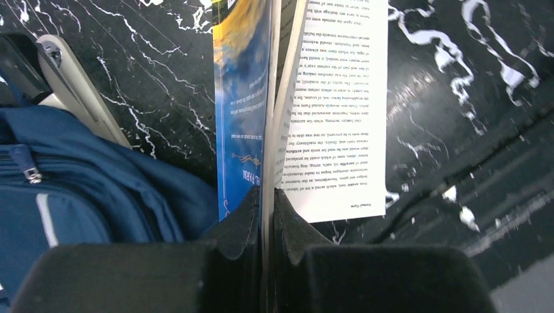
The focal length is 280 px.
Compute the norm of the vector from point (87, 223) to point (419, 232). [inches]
Just about 12.4 in.
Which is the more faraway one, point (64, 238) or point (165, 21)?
Point (165, 21) is more distant.
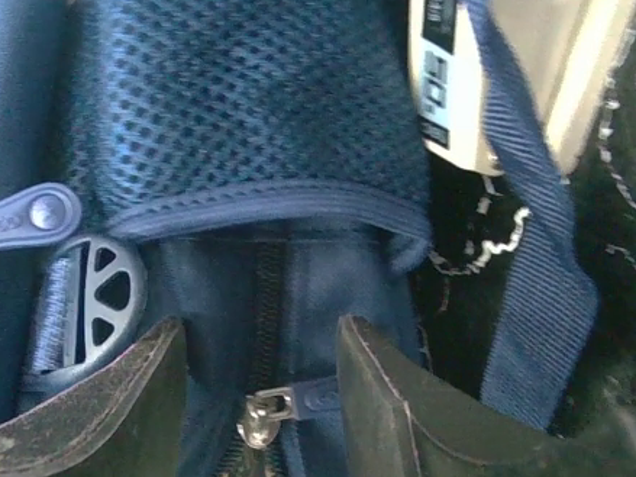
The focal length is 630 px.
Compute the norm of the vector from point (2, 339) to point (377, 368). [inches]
Just about 3.4 in.
